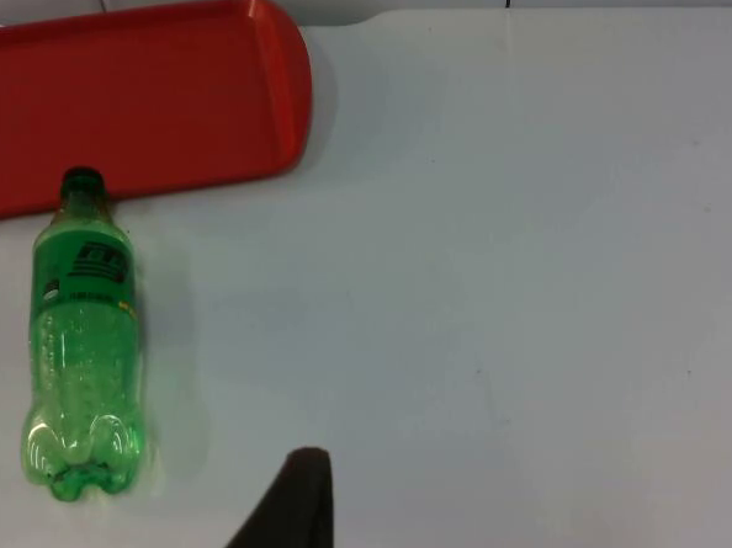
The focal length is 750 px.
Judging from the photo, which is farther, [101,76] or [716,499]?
[101,76]

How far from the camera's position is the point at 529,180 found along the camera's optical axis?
574 millimetres

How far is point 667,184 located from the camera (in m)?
0.565

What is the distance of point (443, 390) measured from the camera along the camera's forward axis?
0.454 m

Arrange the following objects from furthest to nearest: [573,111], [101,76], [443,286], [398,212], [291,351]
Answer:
[101,76], [573,111], [398,212], [443,286], [291,351]

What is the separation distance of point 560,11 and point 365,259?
14.18 inches

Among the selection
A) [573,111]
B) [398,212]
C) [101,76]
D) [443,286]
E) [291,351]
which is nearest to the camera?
[291,351]

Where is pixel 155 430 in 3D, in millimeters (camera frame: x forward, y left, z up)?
(444, 124, -93)

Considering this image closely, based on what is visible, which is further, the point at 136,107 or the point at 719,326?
the point at 136,107

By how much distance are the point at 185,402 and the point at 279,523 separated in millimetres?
385

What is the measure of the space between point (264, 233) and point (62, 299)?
15.7 cm

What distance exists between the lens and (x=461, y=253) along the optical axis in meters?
0.528

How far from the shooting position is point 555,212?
0.551 metres

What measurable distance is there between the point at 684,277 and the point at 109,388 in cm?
37.1

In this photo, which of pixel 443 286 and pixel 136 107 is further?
pixel 136 107

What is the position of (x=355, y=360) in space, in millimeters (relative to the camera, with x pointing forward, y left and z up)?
(471, 7, -55)

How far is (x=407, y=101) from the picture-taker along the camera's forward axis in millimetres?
643

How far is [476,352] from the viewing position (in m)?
0.472

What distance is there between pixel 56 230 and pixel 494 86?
1.235 ft

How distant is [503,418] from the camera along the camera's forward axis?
0.441 meters

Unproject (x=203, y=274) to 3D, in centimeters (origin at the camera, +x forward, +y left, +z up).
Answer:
(52.4, 11.3, 0.0)

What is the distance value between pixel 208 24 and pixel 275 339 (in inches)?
15.05

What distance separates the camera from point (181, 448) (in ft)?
1.429
